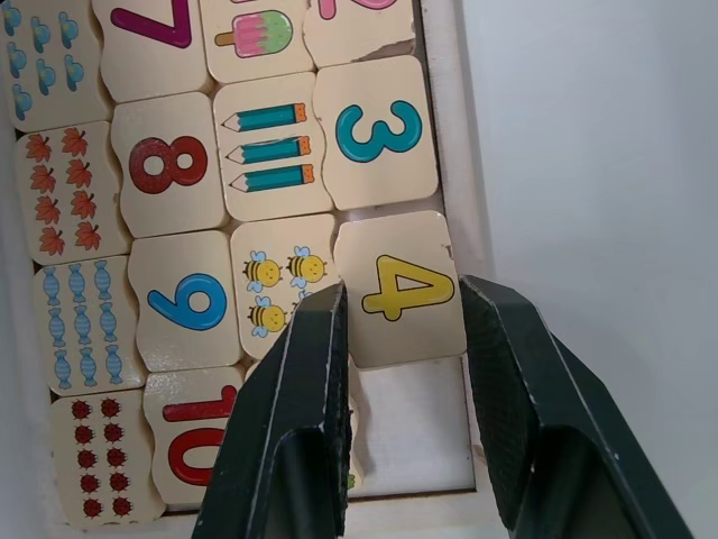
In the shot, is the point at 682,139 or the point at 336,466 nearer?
the point at 336,466

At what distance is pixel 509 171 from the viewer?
10.9 centimetres

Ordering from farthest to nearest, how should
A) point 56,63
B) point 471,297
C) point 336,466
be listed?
point 56,63 → point 471,297 → point 336,466

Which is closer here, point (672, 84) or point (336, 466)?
point (336, 466)

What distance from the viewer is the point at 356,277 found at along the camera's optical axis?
0.337ft

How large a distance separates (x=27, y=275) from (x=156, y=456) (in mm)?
61

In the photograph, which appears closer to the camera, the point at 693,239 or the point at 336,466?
the point at 336,466

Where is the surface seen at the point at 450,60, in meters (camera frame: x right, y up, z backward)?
(0.023, 0.052, -0.108)

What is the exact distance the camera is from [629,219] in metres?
0.108

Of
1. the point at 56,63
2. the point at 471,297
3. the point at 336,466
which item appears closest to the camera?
the point at 336,466

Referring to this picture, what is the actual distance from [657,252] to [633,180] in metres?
0.019

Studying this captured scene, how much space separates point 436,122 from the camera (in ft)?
0.356

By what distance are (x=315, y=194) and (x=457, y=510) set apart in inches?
3.52

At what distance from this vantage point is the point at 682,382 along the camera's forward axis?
0.108 m

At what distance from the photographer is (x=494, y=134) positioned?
0.109 meters

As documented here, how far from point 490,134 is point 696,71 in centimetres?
5.1

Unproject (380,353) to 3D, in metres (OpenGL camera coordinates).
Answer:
(0.005, -0.019, -0.102)

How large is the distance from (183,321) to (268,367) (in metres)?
0.053

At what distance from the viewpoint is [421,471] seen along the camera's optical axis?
0.114m

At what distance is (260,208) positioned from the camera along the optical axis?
111mm

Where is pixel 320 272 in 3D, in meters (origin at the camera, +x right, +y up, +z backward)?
(-0.010, -0.001, -0.111)

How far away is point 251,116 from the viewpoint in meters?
0.111
